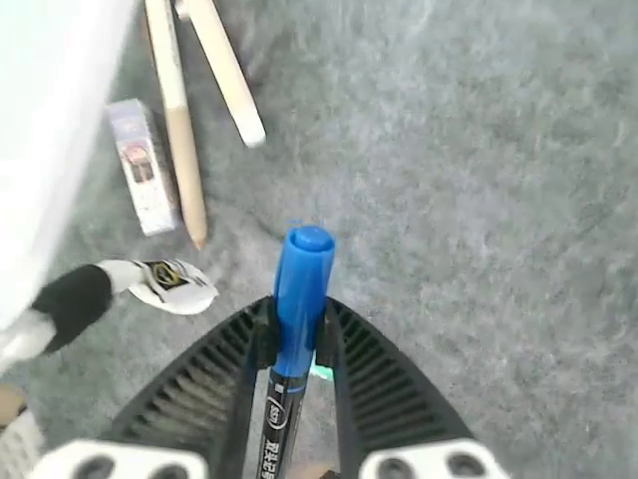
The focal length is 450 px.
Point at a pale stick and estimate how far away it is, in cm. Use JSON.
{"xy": [226, 69], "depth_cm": 21.0}
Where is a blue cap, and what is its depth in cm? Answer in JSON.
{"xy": [300, 274], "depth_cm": 11.9}
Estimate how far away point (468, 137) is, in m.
0.214
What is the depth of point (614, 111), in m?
0.208
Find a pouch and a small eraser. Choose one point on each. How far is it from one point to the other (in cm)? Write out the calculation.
Pouch: at (51, 120), depth ~ 22.4 cm
Small eraser: at (142, 166), depth ~ 21.4 cm
Offset across the image ~ 5.5 cm
Depth offset = 22.4 - 21.4 = 1.0 cm
Total distance = sqrt(offset across the image**2 + depth offset**2) = sqrt(5.5**2 + 1.0**2) = 5.6 cm
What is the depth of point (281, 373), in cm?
13.2
